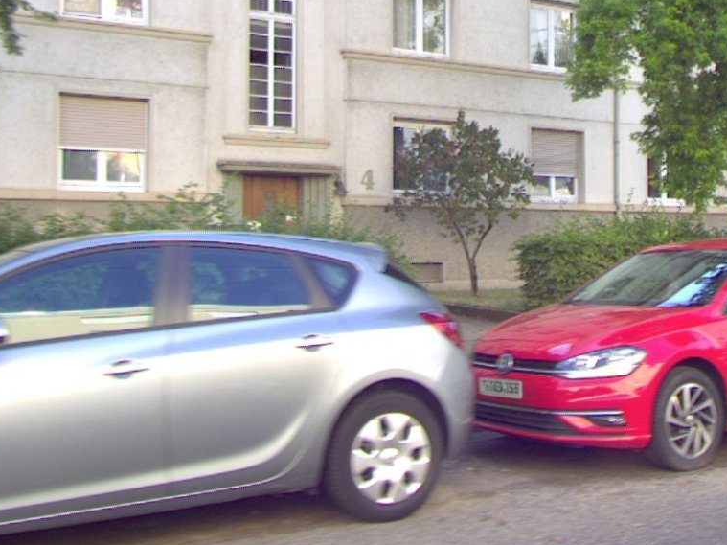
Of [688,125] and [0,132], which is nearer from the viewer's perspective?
[688,125]

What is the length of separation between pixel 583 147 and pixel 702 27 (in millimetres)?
9246

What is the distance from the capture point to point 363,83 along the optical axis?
1983 centimetres

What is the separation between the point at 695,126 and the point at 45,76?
1157 cm

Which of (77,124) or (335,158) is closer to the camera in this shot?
(77,124)

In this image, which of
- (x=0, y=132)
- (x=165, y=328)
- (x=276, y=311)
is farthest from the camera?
(x=0, y=132)

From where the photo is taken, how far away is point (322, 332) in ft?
15.7

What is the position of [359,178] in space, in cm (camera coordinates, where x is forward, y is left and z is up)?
(1990, 6, 193)

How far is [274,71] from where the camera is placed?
22.0m

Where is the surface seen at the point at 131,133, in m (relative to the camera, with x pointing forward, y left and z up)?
(17.83, 4.33, 2.52)

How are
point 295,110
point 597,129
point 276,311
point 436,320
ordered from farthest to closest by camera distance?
point 597,129, point 295,110, point 436,320, point 276,311

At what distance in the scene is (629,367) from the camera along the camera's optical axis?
18.8ft

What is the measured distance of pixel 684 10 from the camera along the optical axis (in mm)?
13675

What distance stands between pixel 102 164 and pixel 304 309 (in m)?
13.9

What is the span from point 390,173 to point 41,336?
16.7m

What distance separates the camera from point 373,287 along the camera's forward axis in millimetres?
5073

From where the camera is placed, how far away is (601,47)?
1395 cm

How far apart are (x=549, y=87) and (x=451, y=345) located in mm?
17700

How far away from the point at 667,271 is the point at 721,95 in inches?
363

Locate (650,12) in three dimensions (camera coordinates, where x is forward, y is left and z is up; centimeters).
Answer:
(1352, -426, 370)

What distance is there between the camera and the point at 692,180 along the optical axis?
16.1 metres

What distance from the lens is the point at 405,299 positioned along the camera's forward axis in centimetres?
513

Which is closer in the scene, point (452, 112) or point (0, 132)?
point (0, 132)
